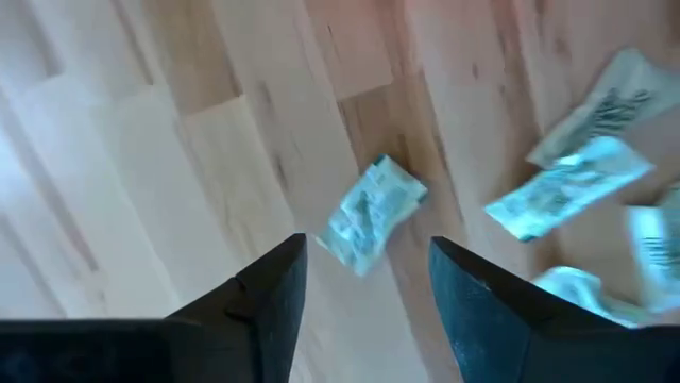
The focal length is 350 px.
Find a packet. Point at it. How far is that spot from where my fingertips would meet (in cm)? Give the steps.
Where the fingertips would meet: pixel (374, 254), depth ≈ 11.0 cm
Packet: pixel (386, 196), depth ≈ 17.4 cm
Ahead = object depth − fingertip depth = 17.4 − 11.0 = 6.4 cm
Right of the fingertips ≈ 1.2 cm
Down from the fingertips ≈ -1.8 cm
Distance = √(ahead² + right² + down²) = √(6.4² + 1.2² + (-1.8)²) = 6.8 cm
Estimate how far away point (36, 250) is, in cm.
21.7
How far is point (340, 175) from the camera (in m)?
0.18
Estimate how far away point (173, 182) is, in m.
0.19
